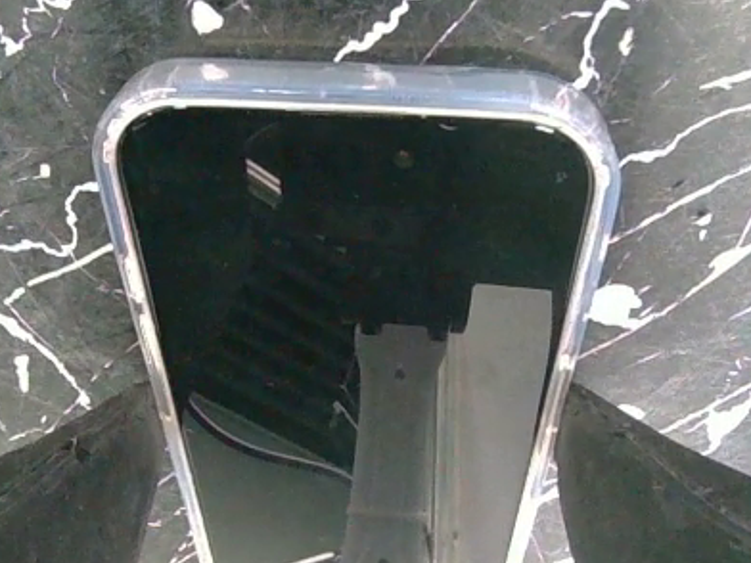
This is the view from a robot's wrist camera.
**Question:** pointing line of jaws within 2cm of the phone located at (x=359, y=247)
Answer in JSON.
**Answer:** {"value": false}

